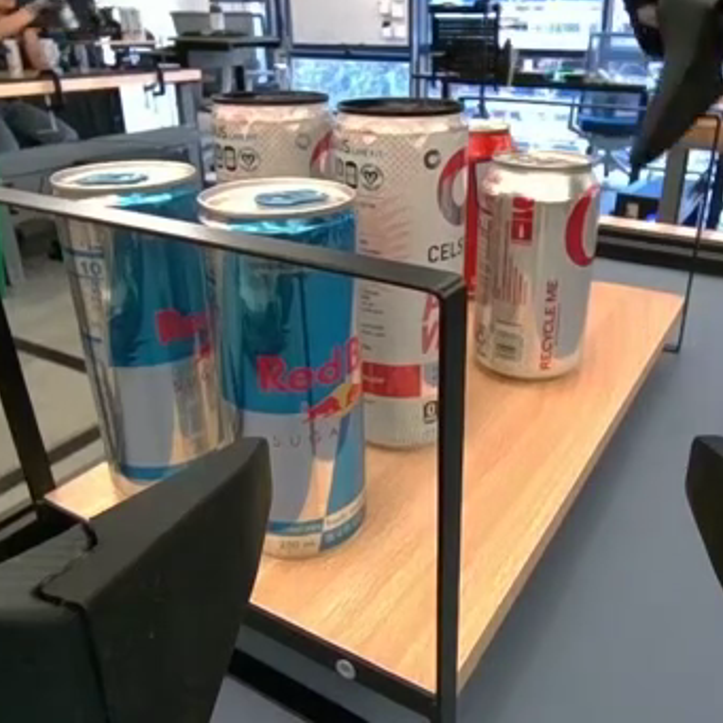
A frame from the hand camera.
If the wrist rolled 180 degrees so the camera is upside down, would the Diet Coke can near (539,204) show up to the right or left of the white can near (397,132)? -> left
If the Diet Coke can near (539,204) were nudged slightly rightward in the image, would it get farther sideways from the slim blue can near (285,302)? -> yes
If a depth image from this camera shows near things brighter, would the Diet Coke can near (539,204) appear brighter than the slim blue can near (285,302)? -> no
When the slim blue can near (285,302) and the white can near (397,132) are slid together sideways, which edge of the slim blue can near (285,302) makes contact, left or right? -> right
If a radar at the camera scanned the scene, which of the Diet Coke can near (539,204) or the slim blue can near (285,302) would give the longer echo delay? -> the Diet Coke can
